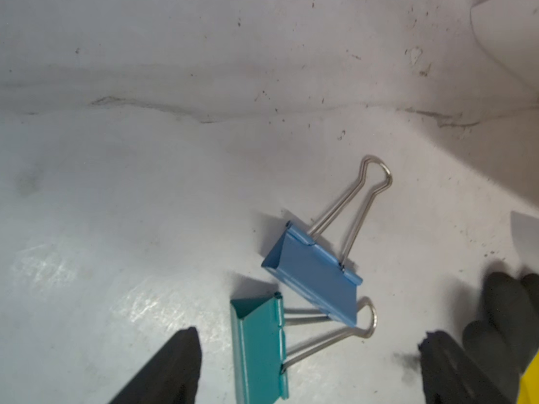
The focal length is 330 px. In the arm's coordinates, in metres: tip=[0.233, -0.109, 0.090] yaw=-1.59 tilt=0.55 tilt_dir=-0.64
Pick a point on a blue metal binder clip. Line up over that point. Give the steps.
Blue metal binder clip: pixel (299, 261)
Spot straight below the gripper: (273, 275)
Error right in the picture ≈ 0.013 m
Error up in the picture ≈ 0.005 m
Picture right, in the arm's axes = (cos(yaw), sin(yaw)) = (cos(-1.59), sin(-1.59)) = (-0.019, -1.000)
Picture up, in the arm's axes = (-sin(yaw), cos(yaw)) = (1.000, -0.019)
Move = error right × picture right + error up × picture up = 0.013 × (-0.019, -1.000) + 0.005 × (1.000, -0.019) = (0.005, -0.013) m
Goal = tip + move = (0.233, -0.109) + (0.005, -0.013) = (0.238, -0.122) m
Length of the move = √(0.005² + (-0.013)²) = 0.014 m
Already lined up (within 0.02 m)? 0.014 < 0.02, so yes
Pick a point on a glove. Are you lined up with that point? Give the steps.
Glove: pixel (519, 345)
Spot straight below the gripper: (273, 275)
Error right in the picture ≈ 0.148 m
Error up in the picture ≈ -0.054 m
Picture right, in the arm's axes = (cos(yaw), sin(yaw)) = (cos(-1.59), sin(-1.59)) = (-0.019, -1.000)
Picture up, in the arm's axes = (-sin(yaw), cos(yaw)) = (1.000, -0.019)
Move = error right × picture right + error up × picture up = 0.148 × (-0.019, -1.000) + (-0.054) × (1.000, -0.019) = (-0.057, -0.147) m
Goal = tip + move = (0.233, -0.109) + (-0.057, -0.147) = (0.176, -0.256) m
Length of the move = √((-0.057)² + (-0.147)²) = 0.158 m
Lined up (within 0.02 m)? 0.158 ≥ 0.02, so no
